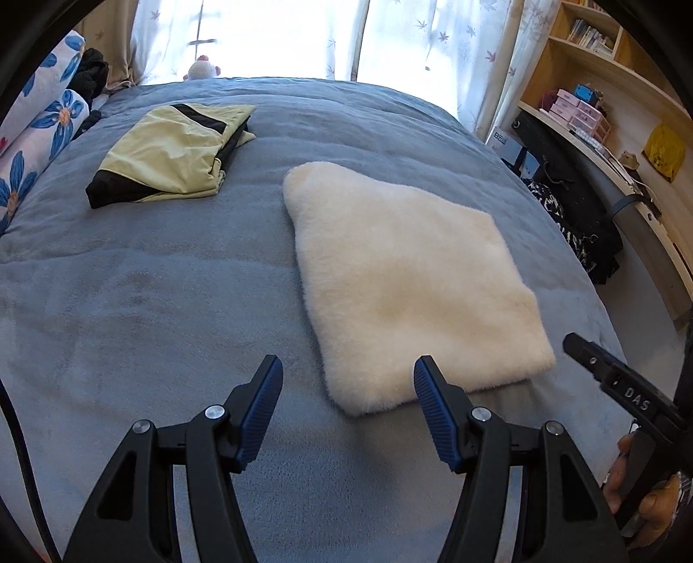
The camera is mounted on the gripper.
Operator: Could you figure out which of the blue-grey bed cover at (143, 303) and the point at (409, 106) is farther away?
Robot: point at (409, 106)
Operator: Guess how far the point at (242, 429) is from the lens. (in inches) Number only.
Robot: 2.7
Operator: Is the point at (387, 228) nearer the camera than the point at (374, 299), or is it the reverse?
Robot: point at (374, 299)
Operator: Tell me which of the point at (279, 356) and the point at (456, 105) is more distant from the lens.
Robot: point at (456, 105)
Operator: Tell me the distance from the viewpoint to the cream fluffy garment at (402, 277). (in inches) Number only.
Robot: 8.7
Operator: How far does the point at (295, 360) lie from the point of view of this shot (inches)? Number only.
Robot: 8.9
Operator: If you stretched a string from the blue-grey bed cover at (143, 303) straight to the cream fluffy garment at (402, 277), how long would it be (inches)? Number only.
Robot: 10.3
